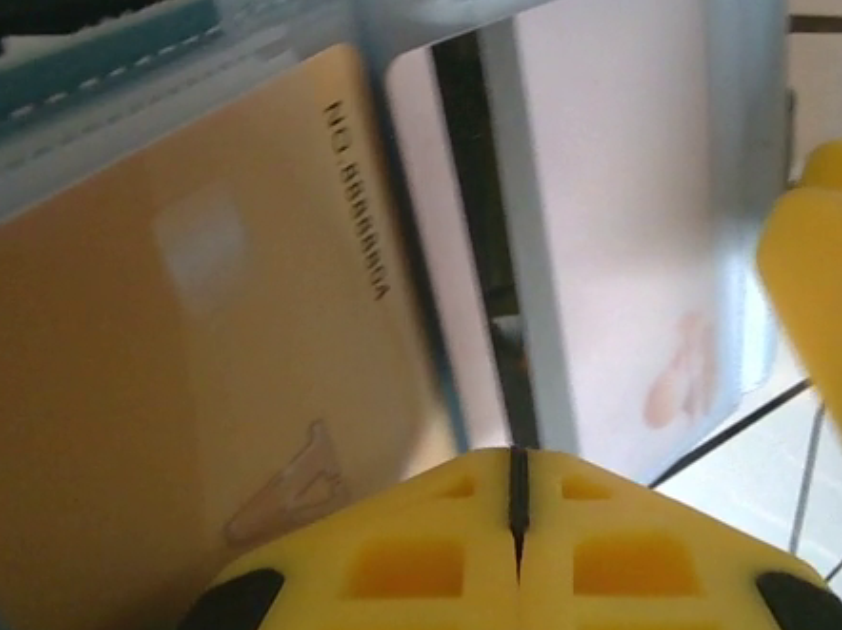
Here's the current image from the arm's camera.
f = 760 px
A robot ignoring depth compares the image sizes of the pale card at (637, 191) and the yellow-orange credit card at (132, 381). Would it overestimate or underestimate the true size of the pale card at (637, 191) relative to the yellow-orange credit card at (132, 381)? -> underestimate
If a flash went off at the camera, which object would its light reach last, the pale card at (637, 191) or the yellow-orange credit card at (132, 381)? -> the pale card
Trimming the picture from its right side, which would disappear sooner: the yellow-orange credit card at (132, 381) or the pale card at (637, 191)? -> the pale card
Is the x-value of the pale card at (637, 191) larger than that of the yellow-orange credit card at (132, 381) in the image? -> yes
